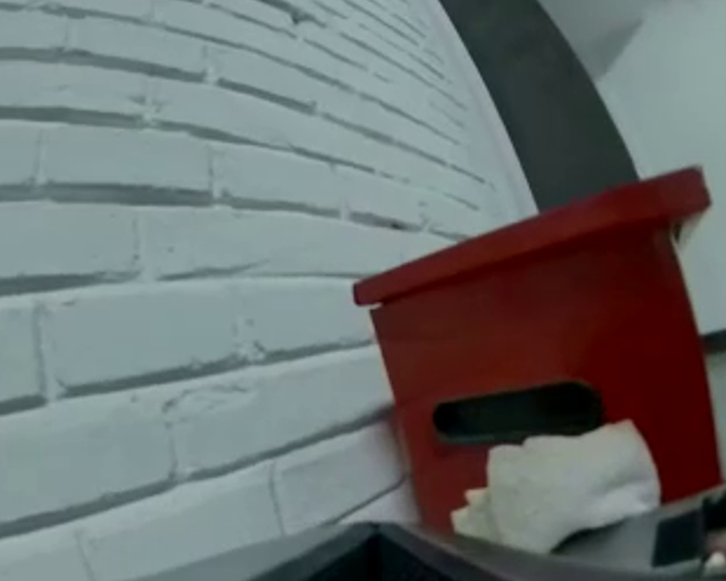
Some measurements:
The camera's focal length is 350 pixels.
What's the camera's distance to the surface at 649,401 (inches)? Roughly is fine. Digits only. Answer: 5
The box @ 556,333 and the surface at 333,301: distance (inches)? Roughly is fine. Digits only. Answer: 7
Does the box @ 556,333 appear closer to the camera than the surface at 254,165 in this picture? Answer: Yes
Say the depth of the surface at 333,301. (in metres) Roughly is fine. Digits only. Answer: 0.30
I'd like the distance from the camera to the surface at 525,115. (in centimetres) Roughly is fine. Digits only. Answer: 67
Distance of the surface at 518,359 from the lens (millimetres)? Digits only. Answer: 172
